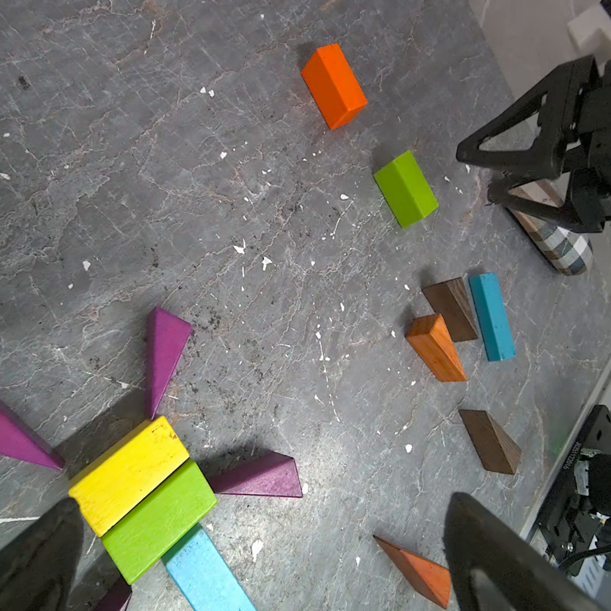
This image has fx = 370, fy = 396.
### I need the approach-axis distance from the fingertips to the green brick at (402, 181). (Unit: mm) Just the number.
300

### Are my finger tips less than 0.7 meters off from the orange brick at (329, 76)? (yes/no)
yes

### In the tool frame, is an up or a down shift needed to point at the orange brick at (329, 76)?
up

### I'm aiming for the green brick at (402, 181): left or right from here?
right

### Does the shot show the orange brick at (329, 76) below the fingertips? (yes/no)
no

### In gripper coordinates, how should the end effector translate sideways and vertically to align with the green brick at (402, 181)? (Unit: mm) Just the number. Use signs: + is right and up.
(132, 37)

